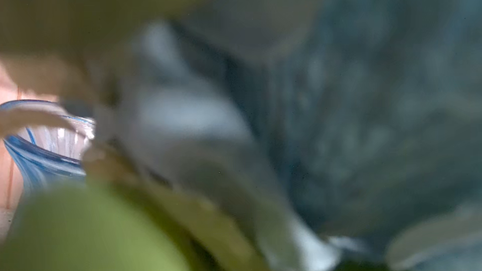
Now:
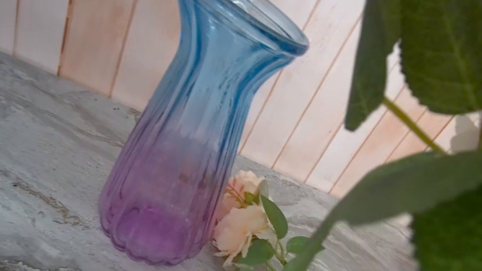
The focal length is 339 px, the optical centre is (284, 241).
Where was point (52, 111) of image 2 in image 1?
out of view
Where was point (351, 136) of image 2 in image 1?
hidden
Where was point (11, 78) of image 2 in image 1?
out of view
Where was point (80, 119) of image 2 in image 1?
out of view
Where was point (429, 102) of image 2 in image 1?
moved
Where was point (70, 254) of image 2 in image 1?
out of view
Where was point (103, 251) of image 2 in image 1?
out of view
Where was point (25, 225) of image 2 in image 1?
out of view
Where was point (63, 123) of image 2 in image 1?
out of view
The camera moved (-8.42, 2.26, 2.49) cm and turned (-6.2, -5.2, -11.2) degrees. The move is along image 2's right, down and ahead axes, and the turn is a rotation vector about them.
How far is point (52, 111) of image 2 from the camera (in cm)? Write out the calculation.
Match in image 1: out of view, so can't triangulate
Depth ≈ 38.7 cm
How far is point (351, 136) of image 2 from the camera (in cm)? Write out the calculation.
Match in image 1: hidden, so can't triangulate
Depth ≈ 64.2 cm
